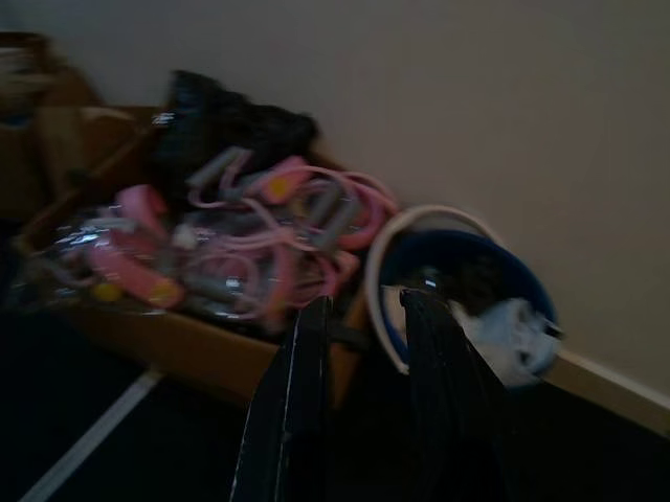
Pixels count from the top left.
Prompt: the blue rubbish bin located at <471, 297> further than 150 centimetres from cam
Response: no

Prompt: the point at <395, 198> further than 200 centimetres from cam
Response: no

Prompt: the point at <40, 475> further than 200 centimetres from cam
Response: no

